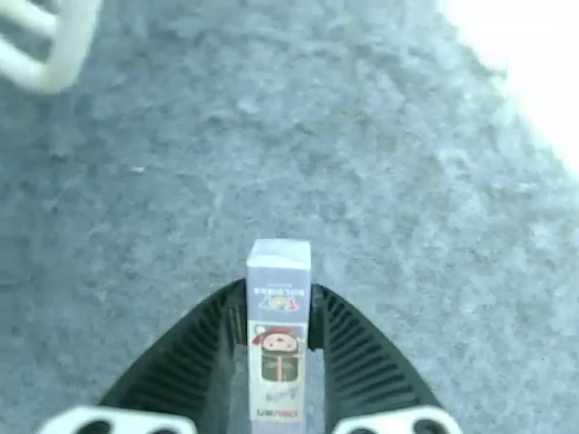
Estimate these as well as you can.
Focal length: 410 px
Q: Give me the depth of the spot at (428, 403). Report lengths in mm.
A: 80 millimetres
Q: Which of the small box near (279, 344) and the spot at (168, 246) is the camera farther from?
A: the spot at (168, 246)
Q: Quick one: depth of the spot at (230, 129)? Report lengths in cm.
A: 14.2 centimetres
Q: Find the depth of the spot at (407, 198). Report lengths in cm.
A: 14.9 centimetres
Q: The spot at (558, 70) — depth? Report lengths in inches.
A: 5.7 inches
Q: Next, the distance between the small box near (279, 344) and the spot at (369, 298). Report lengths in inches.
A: 1.9 inches
